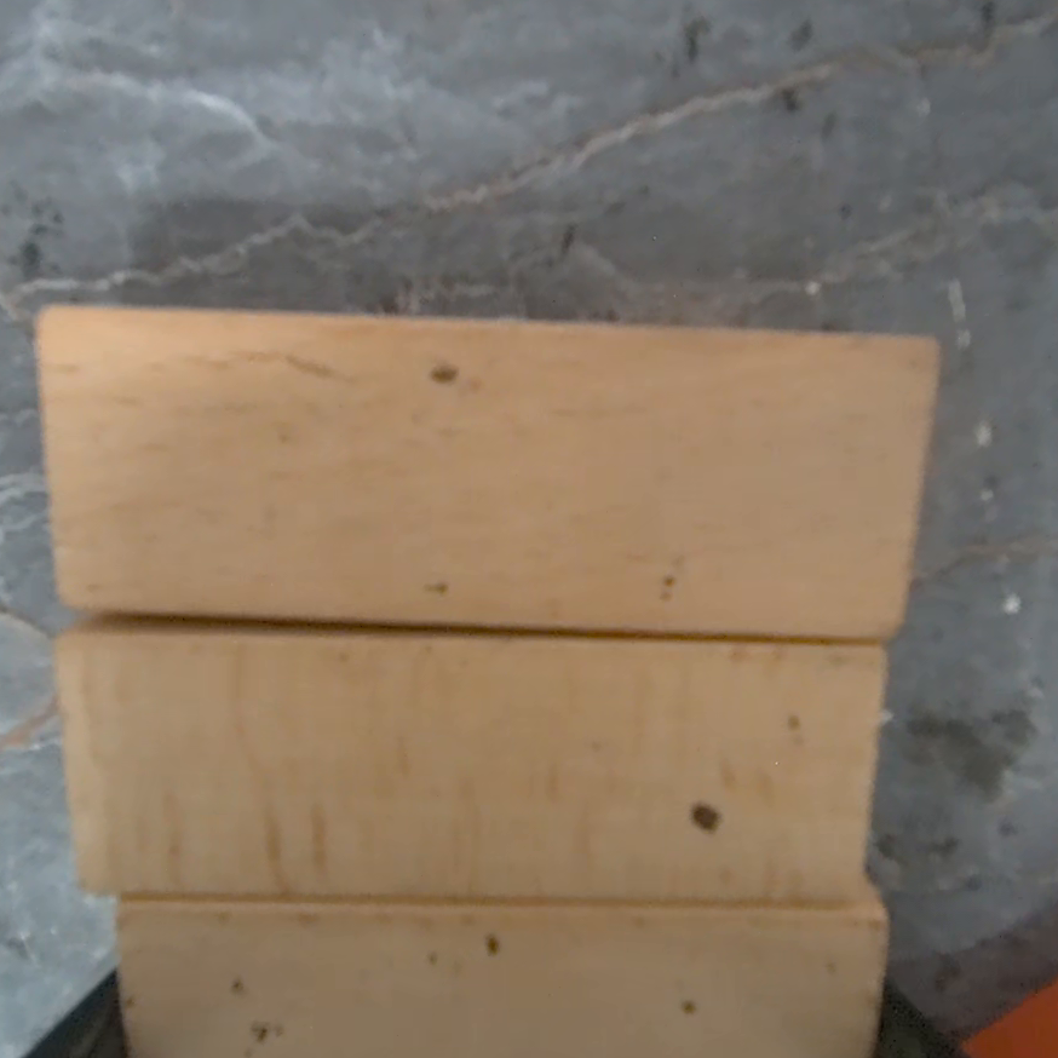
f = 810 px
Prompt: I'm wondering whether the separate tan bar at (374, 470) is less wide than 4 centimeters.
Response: Yes.

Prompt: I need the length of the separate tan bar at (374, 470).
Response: 7.4 centimeters.

